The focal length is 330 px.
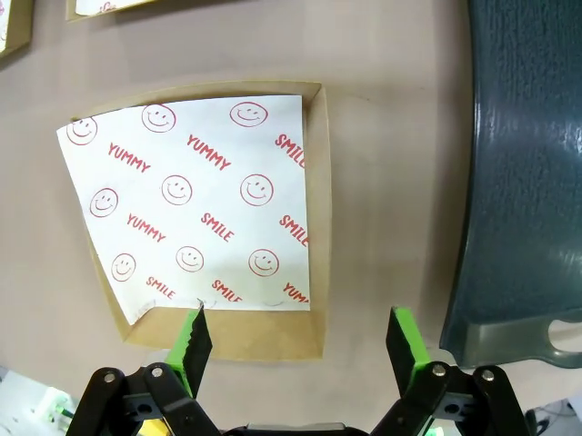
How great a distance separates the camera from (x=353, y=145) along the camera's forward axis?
0.165m

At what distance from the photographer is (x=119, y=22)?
0.147m

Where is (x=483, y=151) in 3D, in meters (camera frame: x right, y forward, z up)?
(0.102, 0.153, 0.041)

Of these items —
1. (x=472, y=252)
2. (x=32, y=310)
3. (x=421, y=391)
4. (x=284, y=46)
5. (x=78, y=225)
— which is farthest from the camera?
(x=32, y=310)

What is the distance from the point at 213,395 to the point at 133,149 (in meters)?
0.197

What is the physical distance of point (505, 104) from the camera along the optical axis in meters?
0.143

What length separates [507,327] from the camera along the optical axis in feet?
0.614

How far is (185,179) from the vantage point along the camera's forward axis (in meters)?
0.169

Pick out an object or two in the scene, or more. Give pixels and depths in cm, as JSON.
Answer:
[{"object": "empty lined box", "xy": [315, 182], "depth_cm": 17.0}]

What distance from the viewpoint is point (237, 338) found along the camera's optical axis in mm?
190

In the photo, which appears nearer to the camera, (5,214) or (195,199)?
(195,199)

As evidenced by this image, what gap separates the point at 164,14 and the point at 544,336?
32.4cm

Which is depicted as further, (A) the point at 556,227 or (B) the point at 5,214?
(B) the point at 5,214

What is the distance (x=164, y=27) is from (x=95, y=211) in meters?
0.107

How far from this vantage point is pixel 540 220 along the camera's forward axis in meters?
0.163

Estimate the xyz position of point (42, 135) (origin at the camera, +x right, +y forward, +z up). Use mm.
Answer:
(-171, 174, 62)

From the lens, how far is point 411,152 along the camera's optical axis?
164mm

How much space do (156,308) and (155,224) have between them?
6.3 cm
